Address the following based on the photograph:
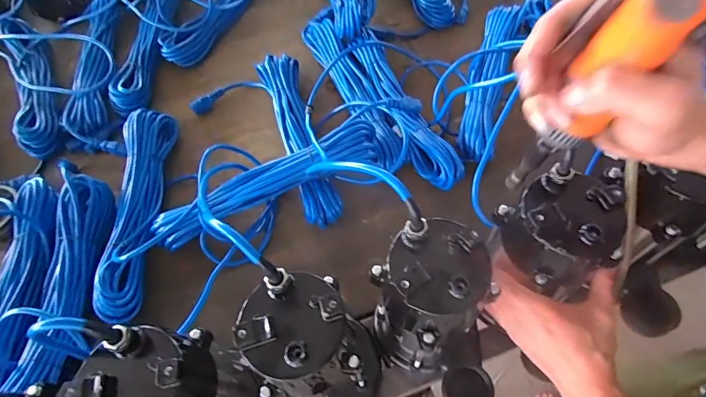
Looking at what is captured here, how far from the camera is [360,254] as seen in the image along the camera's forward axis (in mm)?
602

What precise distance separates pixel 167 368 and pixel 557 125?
0.318 metres

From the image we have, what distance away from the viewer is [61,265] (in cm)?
57.4

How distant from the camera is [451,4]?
0.799 metres

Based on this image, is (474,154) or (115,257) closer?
(115,257)

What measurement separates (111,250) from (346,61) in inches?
18.58

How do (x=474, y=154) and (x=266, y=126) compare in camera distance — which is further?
(x=266, y=126)

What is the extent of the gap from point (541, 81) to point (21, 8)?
1.066 m

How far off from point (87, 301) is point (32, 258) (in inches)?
4.02

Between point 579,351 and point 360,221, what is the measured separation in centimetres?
33.3

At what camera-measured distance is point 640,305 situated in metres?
0.499

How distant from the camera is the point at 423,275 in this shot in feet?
1.061

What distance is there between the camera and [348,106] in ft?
2.214

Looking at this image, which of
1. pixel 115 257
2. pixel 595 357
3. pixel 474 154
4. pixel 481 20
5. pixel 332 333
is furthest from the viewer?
pixel 481 20

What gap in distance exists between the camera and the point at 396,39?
802 millimetres

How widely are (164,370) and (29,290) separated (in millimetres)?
377

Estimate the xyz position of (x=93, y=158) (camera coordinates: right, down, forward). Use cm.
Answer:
(-46.0, -7.1, 72.8)

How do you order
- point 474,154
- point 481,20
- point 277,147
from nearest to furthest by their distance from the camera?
point 474,154 → point 277,147 → point 481,20

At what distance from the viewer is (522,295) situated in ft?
1.259

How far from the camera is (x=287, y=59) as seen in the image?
2.447 feet

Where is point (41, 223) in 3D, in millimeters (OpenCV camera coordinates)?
(-451, 36, 595)

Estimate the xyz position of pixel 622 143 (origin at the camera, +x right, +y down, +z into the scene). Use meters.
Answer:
(0.166, -0.034, 0.251)
